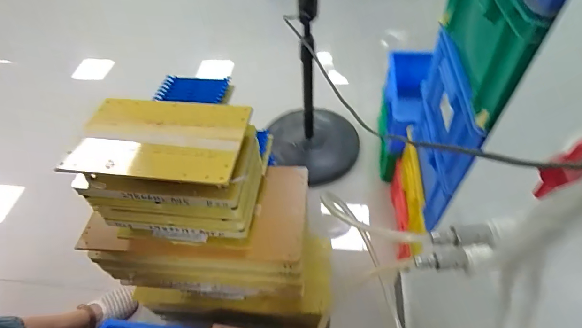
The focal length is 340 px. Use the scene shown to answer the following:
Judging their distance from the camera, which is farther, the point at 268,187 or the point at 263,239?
the point at 268,187

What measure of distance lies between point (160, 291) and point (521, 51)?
85.4 centimetres

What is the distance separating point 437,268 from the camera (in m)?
0.420

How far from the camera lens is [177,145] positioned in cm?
49.0

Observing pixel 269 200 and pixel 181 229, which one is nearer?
pixel 181 229

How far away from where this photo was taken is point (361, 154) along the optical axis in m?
1.285

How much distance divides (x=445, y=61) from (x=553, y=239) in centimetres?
45.2

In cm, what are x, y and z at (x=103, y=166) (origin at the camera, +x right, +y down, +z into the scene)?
(-25.5, 0.4, 46.1)

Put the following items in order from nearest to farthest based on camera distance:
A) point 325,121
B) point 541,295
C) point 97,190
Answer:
point 541,295, point 97,190, point 325,121

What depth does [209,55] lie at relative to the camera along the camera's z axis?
2.564m

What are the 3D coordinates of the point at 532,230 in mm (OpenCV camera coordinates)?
(248, 68, 347)

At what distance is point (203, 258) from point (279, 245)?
13.6 centimetres

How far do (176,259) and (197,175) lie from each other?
233 millimetres

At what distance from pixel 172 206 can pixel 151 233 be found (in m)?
0.128

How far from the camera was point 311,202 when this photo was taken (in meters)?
1.209

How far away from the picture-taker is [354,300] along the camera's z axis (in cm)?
104.6

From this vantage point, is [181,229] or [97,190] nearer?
[97,190]

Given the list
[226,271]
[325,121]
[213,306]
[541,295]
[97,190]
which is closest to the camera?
[541,295]

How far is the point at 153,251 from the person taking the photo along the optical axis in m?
0.597

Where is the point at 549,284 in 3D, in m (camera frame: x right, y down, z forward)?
(0.260, 0.121, 0.341)

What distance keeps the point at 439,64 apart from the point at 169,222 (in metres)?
0.606

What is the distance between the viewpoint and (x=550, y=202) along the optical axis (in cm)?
32.0

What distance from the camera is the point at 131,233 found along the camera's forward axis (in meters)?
0.598
